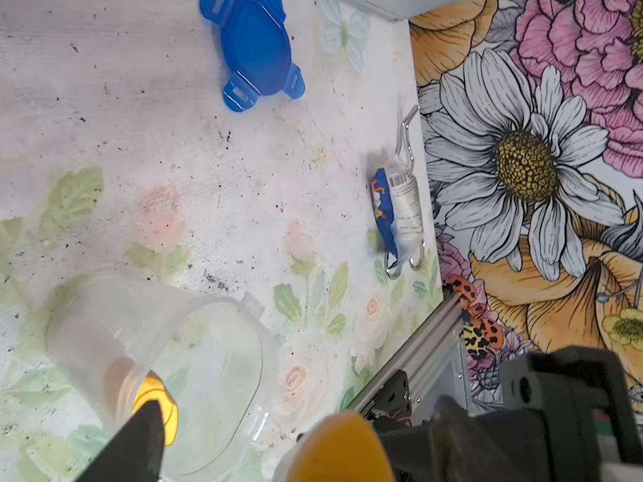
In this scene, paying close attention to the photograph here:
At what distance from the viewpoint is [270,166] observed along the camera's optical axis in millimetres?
392

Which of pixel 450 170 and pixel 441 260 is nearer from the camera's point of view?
pixel 450 170

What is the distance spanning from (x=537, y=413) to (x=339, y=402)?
0.381 m

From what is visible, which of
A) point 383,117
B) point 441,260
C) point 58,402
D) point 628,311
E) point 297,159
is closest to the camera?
point 58,402

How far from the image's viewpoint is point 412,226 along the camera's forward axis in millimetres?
521

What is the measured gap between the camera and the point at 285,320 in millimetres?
420

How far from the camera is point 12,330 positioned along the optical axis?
0.795ft

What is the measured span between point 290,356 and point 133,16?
32.7cm

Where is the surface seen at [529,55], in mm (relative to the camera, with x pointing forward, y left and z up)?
(556, -295, 249)

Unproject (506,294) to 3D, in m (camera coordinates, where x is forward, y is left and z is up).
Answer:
(0.700, -0.311, -0.081)

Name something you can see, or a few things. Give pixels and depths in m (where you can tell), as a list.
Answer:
- table [116, 149]: 0.280 m
- clear cup [214, 346]

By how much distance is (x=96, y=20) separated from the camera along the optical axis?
0.858 feet

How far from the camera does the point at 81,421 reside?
27.8 cm

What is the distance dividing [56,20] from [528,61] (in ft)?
1.895

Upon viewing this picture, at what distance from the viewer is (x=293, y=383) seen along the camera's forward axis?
0.435 meters

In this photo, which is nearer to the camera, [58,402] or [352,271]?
[58,402]

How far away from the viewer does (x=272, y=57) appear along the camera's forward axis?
0.375 meters

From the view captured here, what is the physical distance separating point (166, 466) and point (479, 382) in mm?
640
